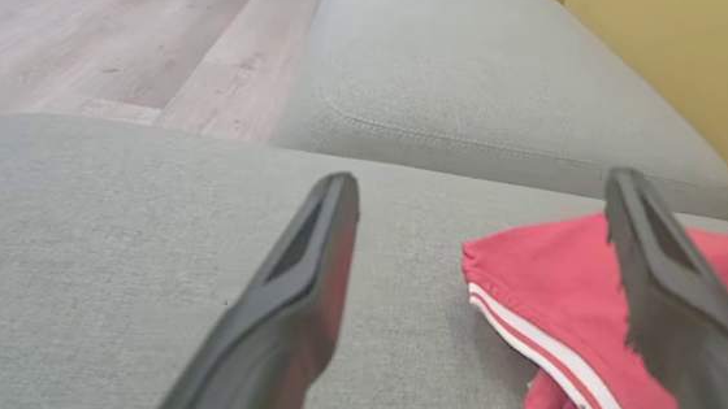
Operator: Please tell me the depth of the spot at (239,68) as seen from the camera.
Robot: 1.6 meters
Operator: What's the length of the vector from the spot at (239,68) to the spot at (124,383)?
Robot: 1.4 meters
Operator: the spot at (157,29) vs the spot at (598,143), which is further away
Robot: the spot at (157,29)
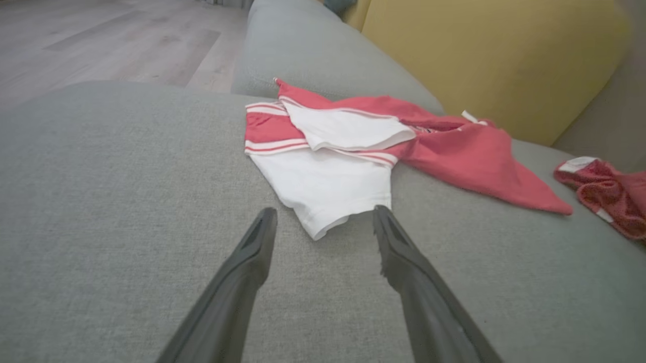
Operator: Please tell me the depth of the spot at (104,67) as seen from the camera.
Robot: 1.1 meters
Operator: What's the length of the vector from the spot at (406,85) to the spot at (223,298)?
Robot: 0.7 meters
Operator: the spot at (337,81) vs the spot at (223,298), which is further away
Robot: the spot at (337,81)
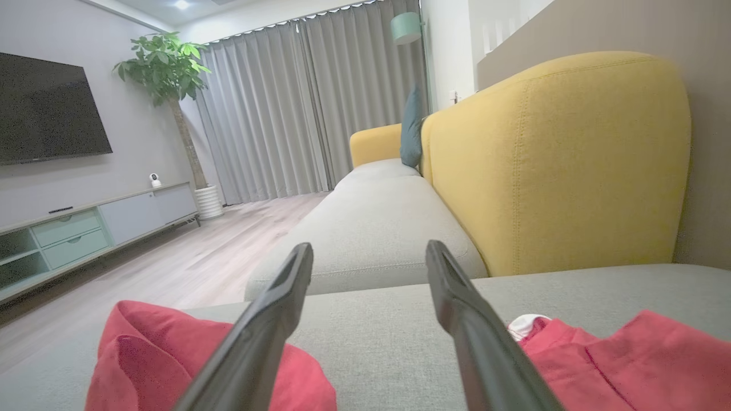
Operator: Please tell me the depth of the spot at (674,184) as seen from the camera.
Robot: 0.4 meters
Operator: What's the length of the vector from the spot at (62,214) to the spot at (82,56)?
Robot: 1.6 meters
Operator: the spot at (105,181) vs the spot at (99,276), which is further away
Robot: the spot at (105,181)
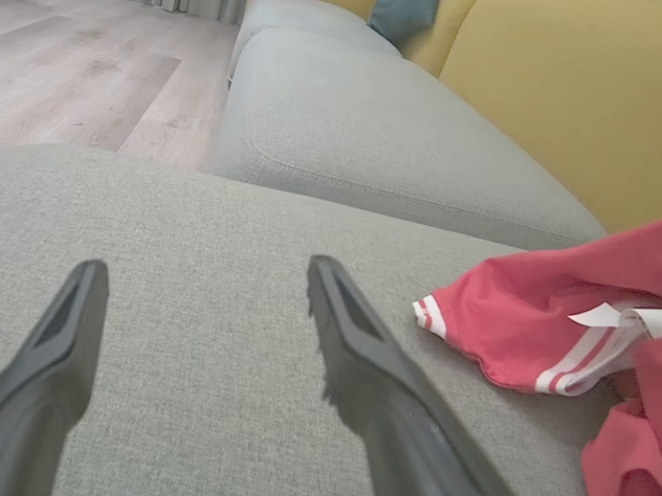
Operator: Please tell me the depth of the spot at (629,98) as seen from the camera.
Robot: 0.9 meters
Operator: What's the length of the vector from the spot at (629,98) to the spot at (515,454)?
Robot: 0.8 meters
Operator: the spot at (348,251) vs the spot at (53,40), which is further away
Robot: the spot at (53,40)
